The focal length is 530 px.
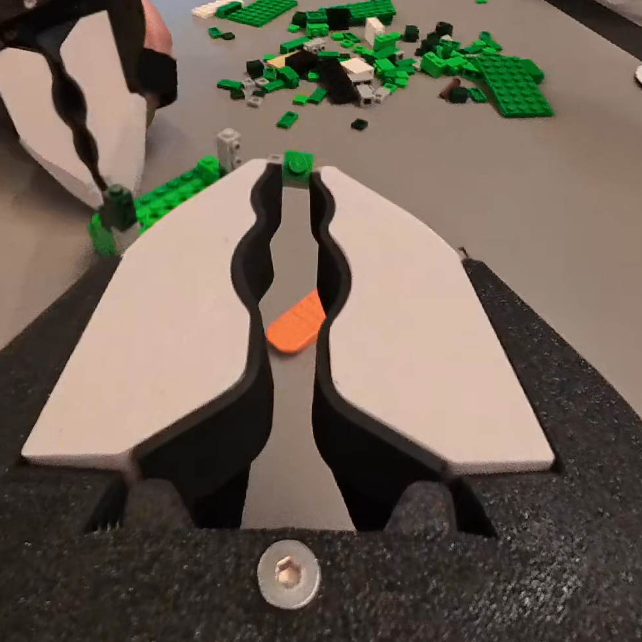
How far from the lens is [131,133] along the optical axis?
22.5 cm

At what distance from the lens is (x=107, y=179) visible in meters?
0.23

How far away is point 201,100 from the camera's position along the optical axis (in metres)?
0.32

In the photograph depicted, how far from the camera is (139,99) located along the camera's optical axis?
0.22m

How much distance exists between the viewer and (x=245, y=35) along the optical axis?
15.26 inches

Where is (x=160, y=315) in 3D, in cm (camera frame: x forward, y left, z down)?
(8.3, 2.6, -0.2)

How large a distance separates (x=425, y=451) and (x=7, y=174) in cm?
28.2

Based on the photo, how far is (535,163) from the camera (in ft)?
0.96

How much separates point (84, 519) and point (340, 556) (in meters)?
0.03

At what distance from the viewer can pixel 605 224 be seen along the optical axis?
10.34 inches

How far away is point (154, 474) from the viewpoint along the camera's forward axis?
0.222ft

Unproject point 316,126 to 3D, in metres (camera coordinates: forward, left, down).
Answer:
(0.307, 0.004, -0.122)

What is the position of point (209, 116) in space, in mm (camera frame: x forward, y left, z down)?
(308, 71, -131)

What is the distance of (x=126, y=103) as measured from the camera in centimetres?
22.0
